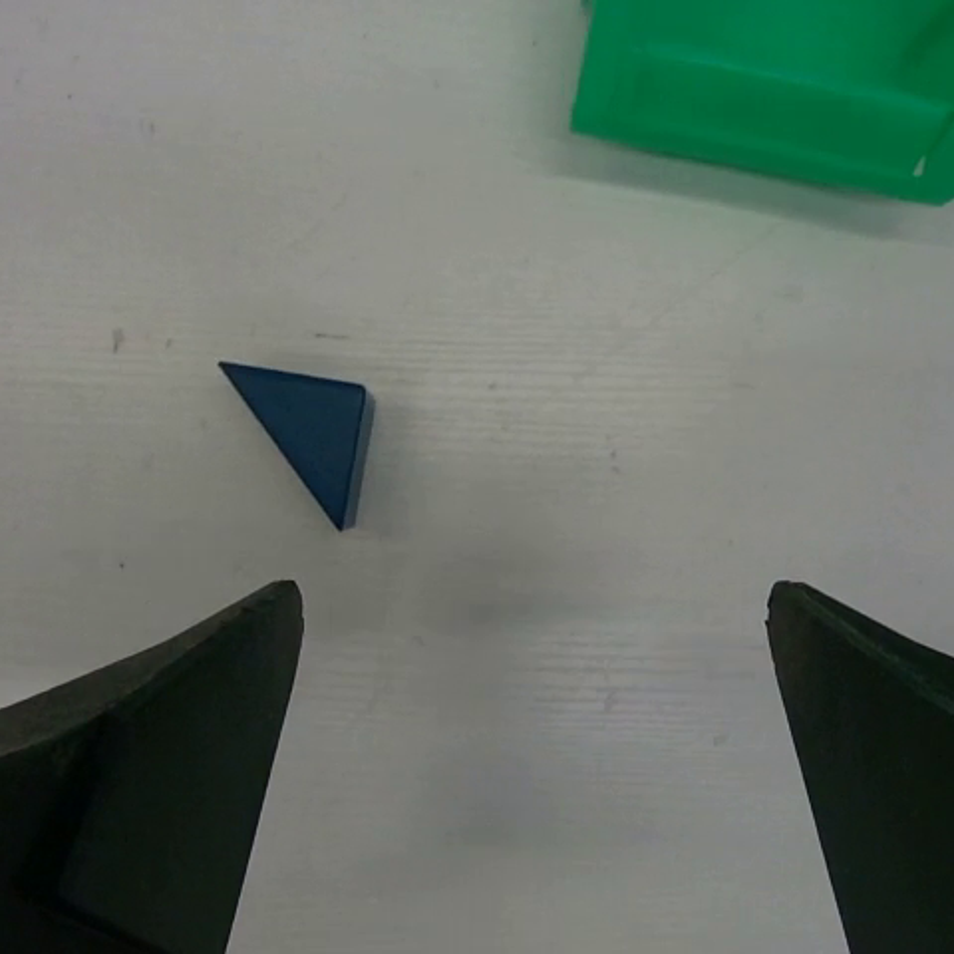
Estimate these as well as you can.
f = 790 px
Query: Is the gripper currently to the right of the dark blue block at column 318, row 418, so that it must move left? Format: JSON
Result: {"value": true}
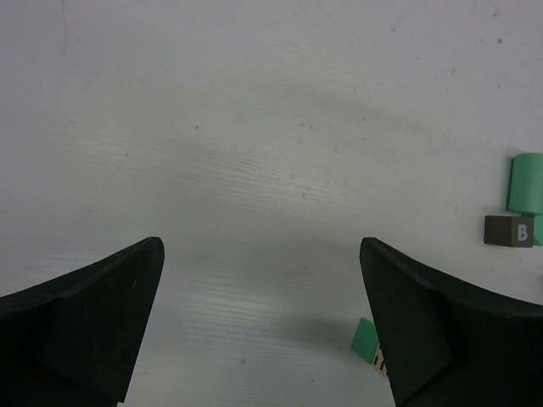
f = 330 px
Query: Is the gripper currently to the right of the green block at column 365, row 343, so that it must move left? Format: JSON
Result: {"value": false}
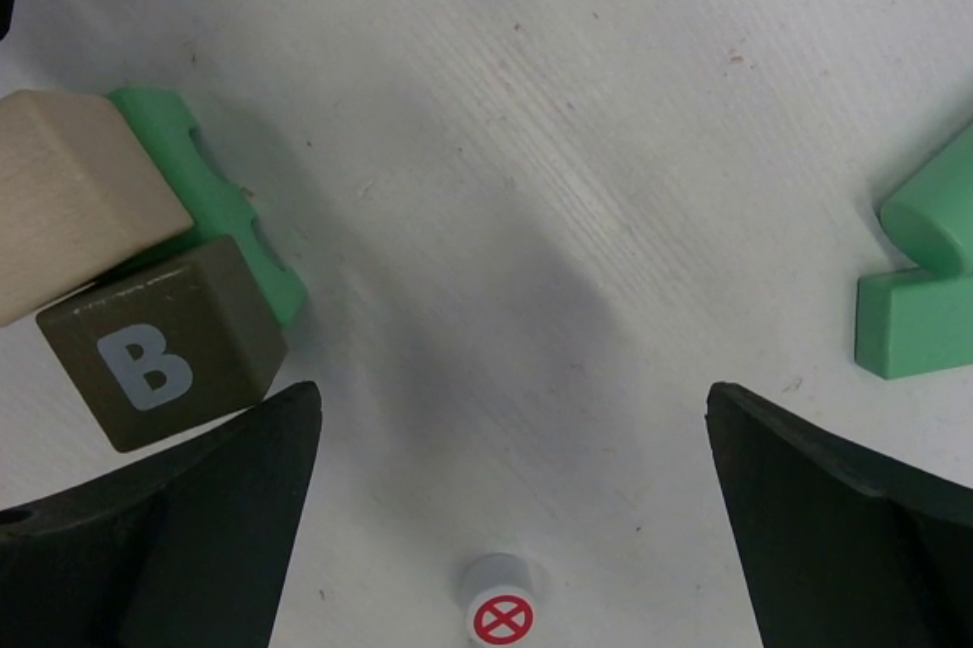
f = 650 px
Query: Is the gripper currently to the right of the green block at column 924, row 320, so that it must move left? Format: JSON
Result: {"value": false}
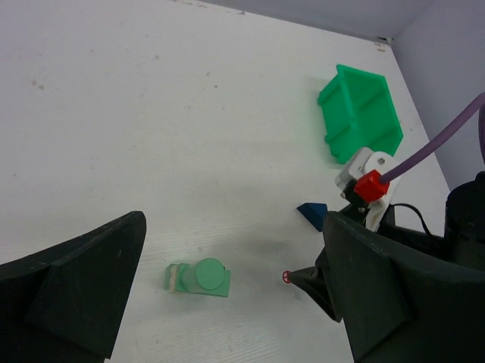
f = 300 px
Query: Is the gripper currently to the right of the round green block at column 202, row 276, so that it must move left? Format: JSON
Result: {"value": true}
